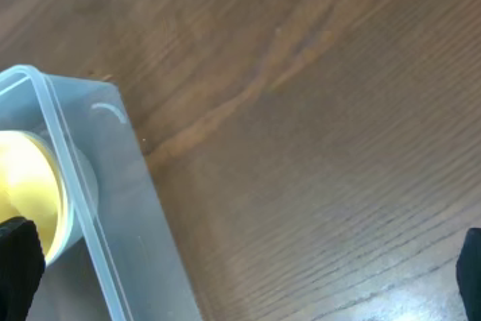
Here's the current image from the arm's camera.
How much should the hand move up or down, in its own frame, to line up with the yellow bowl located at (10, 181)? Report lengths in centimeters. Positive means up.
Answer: -14.0
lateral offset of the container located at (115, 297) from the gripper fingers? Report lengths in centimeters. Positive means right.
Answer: -8.1
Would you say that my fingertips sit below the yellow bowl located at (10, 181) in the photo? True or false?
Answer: true
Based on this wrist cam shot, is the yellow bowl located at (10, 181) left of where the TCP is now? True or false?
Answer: true
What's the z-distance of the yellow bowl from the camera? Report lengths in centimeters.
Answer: 36.0
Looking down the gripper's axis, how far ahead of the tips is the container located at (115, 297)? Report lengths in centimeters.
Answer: 12.3
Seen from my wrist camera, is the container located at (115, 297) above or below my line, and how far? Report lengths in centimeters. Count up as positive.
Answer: -15.4
